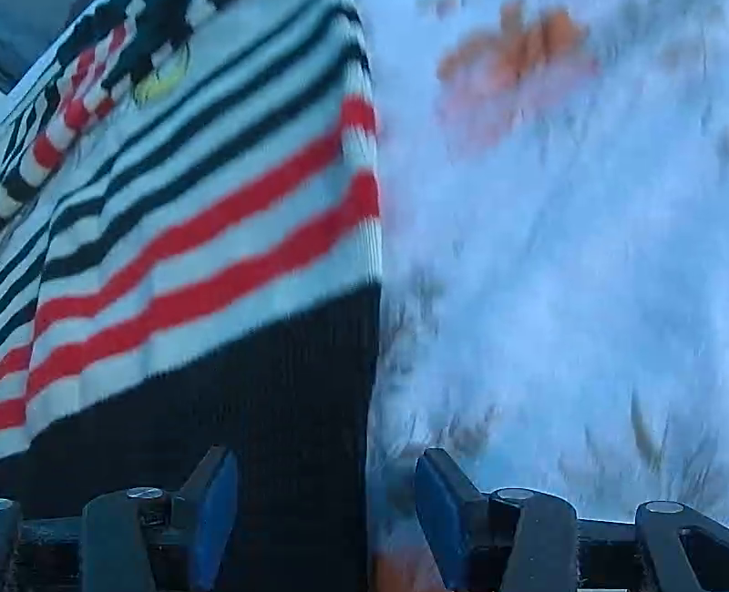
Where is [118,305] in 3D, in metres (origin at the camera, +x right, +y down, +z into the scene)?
(-0.114, 0.004, 0.302)

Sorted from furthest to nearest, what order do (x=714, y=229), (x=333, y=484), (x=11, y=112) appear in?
(x=11, y=112) → (x=333, y=484) → (x=714, y=229)

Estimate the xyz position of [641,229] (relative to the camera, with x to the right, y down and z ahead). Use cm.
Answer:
(7.6, -1.8, 17.5)

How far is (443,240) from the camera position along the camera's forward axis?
21.8 centimetres

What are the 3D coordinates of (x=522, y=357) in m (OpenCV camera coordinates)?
(0.043, 0.017, 0.182)

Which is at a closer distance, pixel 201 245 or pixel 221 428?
pixel 221 428

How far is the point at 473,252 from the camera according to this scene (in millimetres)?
208

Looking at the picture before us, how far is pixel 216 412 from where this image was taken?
0.773ft

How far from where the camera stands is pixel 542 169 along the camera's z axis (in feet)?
0.673

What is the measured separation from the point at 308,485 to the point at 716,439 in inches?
4.59

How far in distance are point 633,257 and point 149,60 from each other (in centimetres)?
37.2

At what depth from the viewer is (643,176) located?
0.181 metres

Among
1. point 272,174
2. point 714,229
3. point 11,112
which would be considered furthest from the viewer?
point 11,112

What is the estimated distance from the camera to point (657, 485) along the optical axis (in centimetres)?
14.3

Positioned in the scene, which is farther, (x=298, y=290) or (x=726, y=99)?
(x=298, y=290)

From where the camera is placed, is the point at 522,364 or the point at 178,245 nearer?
the point at 522,364

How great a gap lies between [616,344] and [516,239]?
0.049 metres

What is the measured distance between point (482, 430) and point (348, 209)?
0.324 feet

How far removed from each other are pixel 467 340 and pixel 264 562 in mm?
89

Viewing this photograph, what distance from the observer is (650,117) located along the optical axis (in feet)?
0.615

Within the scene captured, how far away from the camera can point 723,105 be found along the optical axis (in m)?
0.172

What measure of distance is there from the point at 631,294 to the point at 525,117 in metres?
0.079

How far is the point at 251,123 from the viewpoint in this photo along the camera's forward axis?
1.018 feet
